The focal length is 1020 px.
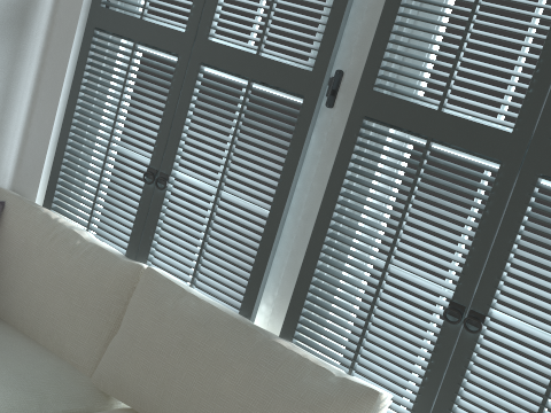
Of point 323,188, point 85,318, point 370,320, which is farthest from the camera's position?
point 85,318

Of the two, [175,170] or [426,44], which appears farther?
[175,170]

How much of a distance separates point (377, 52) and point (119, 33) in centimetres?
84

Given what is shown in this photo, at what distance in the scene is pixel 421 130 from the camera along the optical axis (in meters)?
2.27

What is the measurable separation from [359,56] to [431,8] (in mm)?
194

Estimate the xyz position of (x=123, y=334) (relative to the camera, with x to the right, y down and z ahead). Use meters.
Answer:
(-0.40, 0.33, 2.63)

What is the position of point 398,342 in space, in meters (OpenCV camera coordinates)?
(0.27, 0.30, 2.28)

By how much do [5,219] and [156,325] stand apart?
720mm

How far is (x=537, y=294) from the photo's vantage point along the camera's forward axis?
6.87ft

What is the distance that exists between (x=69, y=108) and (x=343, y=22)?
3.12 ft

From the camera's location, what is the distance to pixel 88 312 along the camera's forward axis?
2.71m

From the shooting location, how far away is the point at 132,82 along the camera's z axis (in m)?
2.98

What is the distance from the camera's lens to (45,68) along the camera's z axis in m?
3.08

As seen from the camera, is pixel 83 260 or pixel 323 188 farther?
pixel 83 260

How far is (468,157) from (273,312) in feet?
2.01

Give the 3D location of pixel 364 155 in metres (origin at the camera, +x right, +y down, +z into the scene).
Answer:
(0.20, -0.11, 2.36)

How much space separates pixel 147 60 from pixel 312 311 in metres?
0.87

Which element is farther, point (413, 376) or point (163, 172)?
point (163, 172)

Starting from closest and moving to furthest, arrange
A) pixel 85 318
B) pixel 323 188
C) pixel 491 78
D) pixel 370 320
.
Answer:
1. pixel 491 78
2. pixel 370 320
3. pixel 323 188
4. pixel 85 318

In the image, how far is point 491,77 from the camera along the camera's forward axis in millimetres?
2185

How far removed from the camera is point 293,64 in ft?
8.44

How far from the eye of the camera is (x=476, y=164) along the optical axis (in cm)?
219

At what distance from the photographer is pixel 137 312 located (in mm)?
2619
